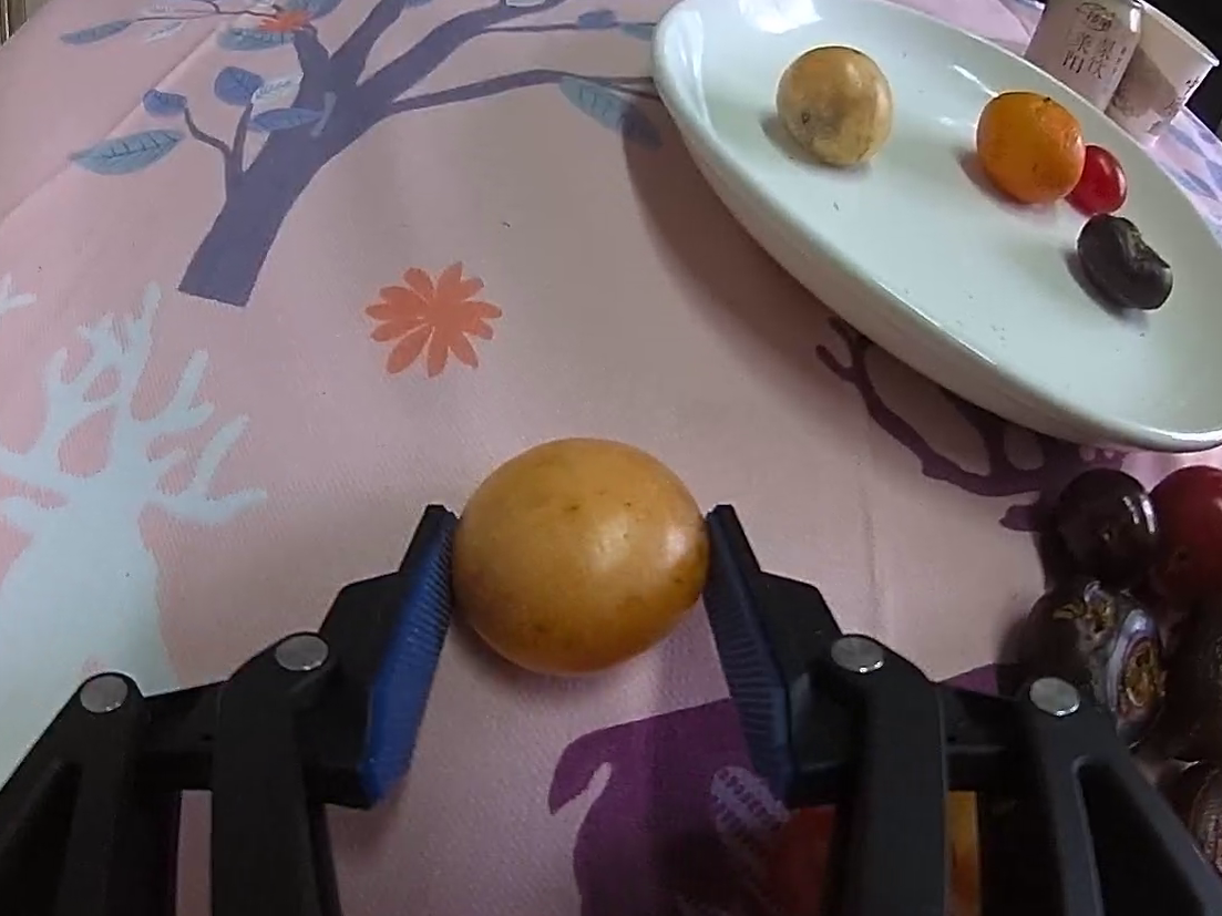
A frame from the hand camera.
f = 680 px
the large yellow speckled fruit at (584, 549) width across (inches) = 1.6
farther from viewpoint the small red fruit at (1100, 189) vs the white plate = small red fruit
Euclidean the white plate at (965, 285)–the small red fruit at (1100, 189) (inches) = 4.6
nearer the camera, the large yellow speckled fruit at (584, 549) or the can at (1088, 30) = large yellow speckled fruit
